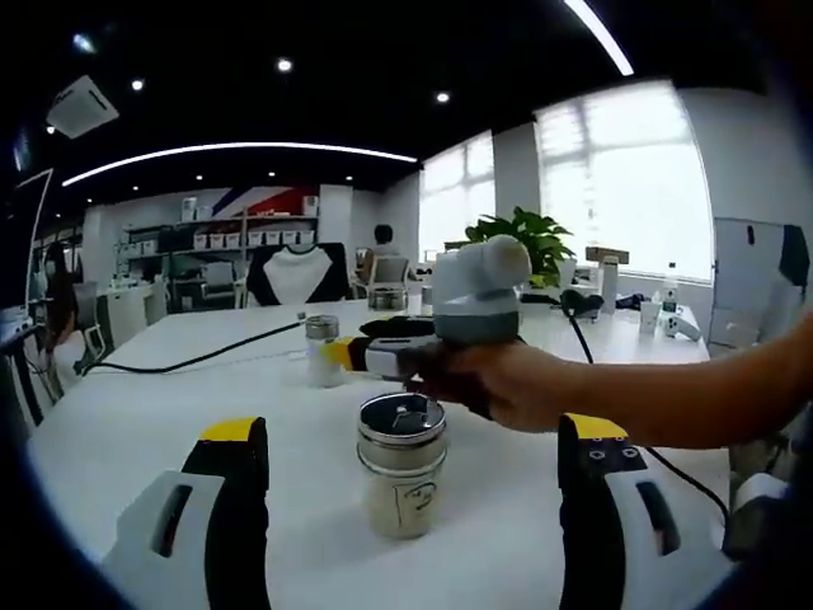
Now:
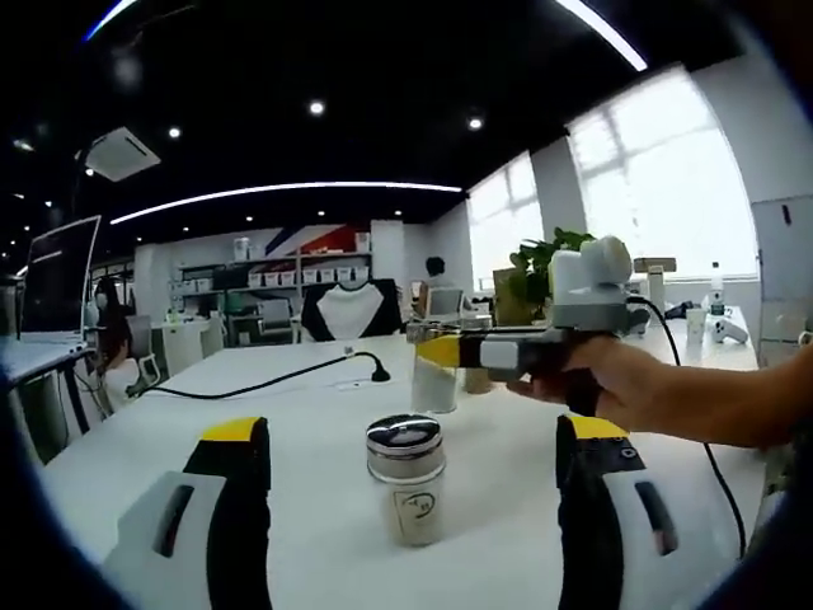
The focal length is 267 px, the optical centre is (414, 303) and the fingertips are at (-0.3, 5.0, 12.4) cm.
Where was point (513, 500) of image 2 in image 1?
[494, 484]
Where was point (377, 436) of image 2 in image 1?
[373, 422]
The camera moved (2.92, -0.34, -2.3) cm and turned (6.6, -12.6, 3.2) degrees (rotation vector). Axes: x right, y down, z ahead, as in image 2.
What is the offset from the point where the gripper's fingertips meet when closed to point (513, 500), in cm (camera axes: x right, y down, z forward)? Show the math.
In image 1: (494, 484)
Lens distortion: large, but it mostly cancels out here
With the camera's turn undone = (494, 484) rotated by (-6.6, 12.6, -3.2) degrees = (590, 549)
Parallax in x = 590 - 513 = 77 px
Pixels from centre = 590 - 414 = 176 px
Depth = (focal length · move right - pixels from centre · move ahead) / parallax = (267 · 2.92 - 176 · (-2.3)) / 77 = (779.64 - (-404.8)) / 77 = 1184.44 / 77 = 15.4 cm
Right of the camera ≈ 7.6 cm
Down from the camera ≈ 15.2 cm
From the fingertips = (right, down, depth) - fingertips = (7.6, 15.2, 15.4) - (-0.3, 5.0, 12.4) = (7.9, 10.2, 3.0) cm
Would closing now pinch that exact spot? no
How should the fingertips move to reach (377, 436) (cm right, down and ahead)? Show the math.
In image 1: (373, 422)
Lens distortion: small
With the camera's turn undone = (373, 422) rotated by (-6.6, 12.6, -3.2) degrees = (439, 461)
Parallax in x = 439 - 377 = 62 px
Pixels from centre = 439 - 414 = 25 px
Depth = (focal length · move right - pixels from centre · move ahead) / parallax = (267 · 2.92 - 25 · (-2.3)) / 62 = (779.64 - (-57.5)) / 62 = 837.14 / 62 = 13.5 cm
Right of the camera ≈ -2.1 cm
Down from the camera ≈ 7.4 cm
From the fingertips = (right, down, depth) - fingertips = (-2.1, 7.4, 13.5) - (-0.3, 5.0, 12.4) = (-1.8, 2.4, 1.1) cm
Would closing now pinch that exact spot? no
